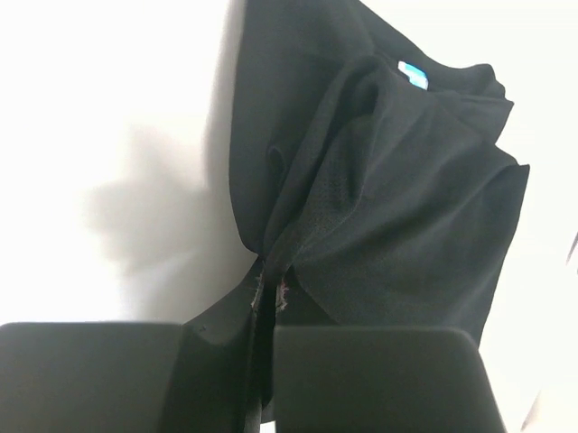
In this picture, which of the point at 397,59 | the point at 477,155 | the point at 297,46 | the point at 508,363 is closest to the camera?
the point at 297,46

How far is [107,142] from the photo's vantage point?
4.82 inches

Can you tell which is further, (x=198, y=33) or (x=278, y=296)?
(x=198, y=33)

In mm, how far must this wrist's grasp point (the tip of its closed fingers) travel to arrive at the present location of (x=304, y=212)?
24

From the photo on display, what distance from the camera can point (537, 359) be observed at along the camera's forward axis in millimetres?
647

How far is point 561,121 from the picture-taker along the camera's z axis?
0.356m

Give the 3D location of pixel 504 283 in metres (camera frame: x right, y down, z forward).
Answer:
(0.249, 0.074, 0.406)

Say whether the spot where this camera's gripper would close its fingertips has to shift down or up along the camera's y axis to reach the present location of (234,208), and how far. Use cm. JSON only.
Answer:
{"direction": "up", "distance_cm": 2.1}

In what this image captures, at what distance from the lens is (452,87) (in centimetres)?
22.2

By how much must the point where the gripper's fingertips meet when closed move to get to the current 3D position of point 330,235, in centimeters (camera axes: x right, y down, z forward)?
(2.6, -0.9, 1.8)

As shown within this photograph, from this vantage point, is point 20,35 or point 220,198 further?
point 220,198

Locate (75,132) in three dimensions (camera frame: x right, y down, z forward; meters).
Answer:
(-0.070, -0.029, 0.116)

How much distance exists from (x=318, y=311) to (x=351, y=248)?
98 mm

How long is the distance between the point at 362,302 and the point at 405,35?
0.145 meters

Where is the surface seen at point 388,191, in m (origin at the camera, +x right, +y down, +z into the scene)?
(0.053, -0.015, 0.189)

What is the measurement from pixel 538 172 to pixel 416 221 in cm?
24.4

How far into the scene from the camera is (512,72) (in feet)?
0.876

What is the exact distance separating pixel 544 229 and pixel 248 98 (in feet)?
1.448

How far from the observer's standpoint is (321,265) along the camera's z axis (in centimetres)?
17.1

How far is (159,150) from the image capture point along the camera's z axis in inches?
5.25

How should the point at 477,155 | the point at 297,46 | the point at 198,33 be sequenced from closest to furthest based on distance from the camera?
the point at 198,33 < the point at 297,46 < the point at 477,155

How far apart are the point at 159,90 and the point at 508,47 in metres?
0.255

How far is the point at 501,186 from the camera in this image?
0.908 ft

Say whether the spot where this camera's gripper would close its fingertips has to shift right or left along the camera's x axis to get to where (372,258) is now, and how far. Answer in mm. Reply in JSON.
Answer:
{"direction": "right", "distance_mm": 50}

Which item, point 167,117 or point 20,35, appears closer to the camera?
point 20,35

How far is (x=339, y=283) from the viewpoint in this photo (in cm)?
17.7

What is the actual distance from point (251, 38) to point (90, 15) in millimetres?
55
